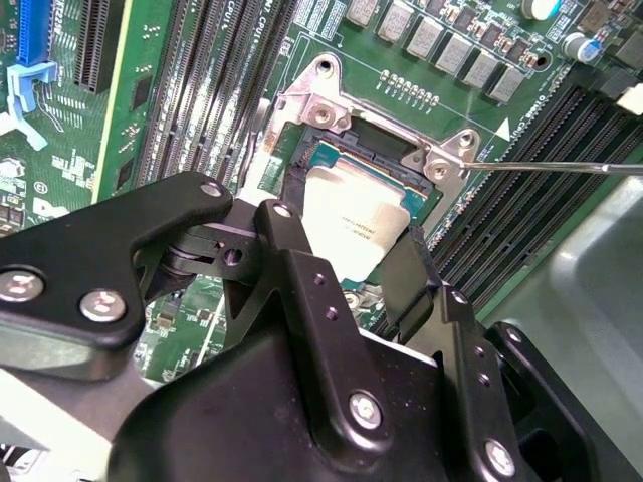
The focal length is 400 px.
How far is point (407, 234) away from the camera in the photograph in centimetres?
14.8

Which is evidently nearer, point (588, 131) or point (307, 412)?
point (307, 412)

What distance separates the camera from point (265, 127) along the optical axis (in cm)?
13.9

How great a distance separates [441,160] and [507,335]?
63 millimetres

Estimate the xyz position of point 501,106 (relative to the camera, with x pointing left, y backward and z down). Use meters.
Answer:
(-0.062, -0.135, -0.045)

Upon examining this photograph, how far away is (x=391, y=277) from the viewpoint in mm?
146

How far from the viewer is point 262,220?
107 millimetres

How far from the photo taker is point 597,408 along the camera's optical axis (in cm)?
13.1

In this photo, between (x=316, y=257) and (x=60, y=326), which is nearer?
(x=60, y=326)

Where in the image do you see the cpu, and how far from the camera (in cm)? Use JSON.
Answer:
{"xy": [357, 206], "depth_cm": 14.3}

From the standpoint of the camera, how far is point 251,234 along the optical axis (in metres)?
0.107

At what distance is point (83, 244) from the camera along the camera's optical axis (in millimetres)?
70

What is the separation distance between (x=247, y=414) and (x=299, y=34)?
0.361ft

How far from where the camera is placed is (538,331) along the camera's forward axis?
6.45 inches

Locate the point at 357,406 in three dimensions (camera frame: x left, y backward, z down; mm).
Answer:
(-6, -62, 26)

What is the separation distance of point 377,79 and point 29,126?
114mm

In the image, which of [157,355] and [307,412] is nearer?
[307,412]

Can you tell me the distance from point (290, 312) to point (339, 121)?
7.9 cm

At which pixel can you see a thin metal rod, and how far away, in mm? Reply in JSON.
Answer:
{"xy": [563, 167], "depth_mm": 105}
